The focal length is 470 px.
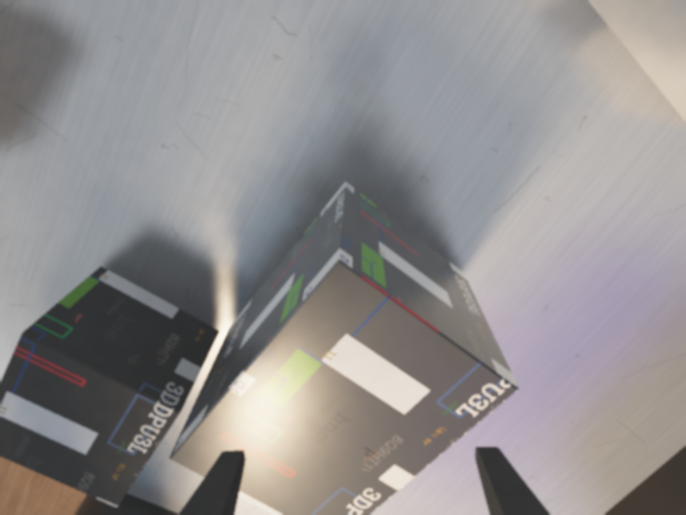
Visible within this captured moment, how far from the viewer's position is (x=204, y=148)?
23.0 centimetres

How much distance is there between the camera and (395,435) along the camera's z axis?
0.576ft

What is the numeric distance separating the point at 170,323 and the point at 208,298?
2.4 centimetres

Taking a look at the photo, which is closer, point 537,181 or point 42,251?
point 537,181

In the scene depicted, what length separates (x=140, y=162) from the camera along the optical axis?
0.234 m

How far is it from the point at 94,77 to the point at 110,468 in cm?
18.5

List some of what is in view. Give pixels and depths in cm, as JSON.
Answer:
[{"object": "box", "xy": [347, 369], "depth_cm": 16.4}]

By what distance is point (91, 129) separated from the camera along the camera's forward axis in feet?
0.747

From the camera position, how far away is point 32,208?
24.5cm

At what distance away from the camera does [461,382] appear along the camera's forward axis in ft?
0.541

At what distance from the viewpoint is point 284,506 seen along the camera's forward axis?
19.2cm

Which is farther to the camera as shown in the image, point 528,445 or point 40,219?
point 528,445

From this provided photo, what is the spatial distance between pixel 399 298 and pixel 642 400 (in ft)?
0.720

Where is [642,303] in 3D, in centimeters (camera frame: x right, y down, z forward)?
(16.5, 2.5, 25.8)

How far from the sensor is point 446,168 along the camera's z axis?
0.231m

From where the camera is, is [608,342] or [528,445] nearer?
[608,342]

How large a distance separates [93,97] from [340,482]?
0.205 meters

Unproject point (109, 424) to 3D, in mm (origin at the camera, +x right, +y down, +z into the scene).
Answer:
(-107, 76, 214)
